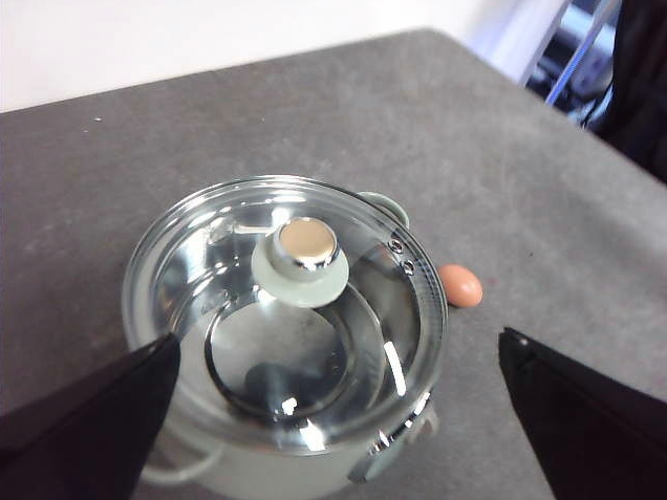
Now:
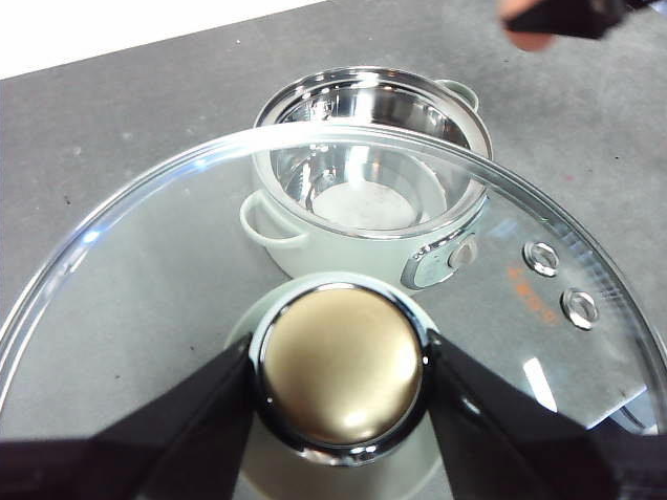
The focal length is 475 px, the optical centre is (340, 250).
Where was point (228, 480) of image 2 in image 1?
on the gripper
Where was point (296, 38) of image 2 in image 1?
[173, 116]
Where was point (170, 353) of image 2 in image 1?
out of view
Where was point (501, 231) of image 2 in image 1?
hidden
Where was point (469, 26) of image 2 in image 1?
[366, 107]
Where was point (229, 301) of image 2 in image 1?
out of view
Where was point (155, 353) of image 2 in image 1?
out of view
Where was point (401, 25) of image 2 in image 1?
[295, 103]
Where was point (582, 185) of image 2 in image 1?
[506, 289]
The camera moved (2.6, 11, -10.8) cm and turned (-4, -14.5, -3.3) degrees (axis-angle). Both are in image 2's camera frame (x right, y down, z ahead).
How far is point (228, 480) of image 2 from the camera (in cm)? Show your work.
In image 1: it moves with the camera, so can't triangulate
Depth by eye ~ 10.1 cm
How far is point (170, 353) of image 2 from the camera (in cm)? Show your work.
In image 1: out of view, so can't triangulate
Depth by eye ~ 47.6 cm
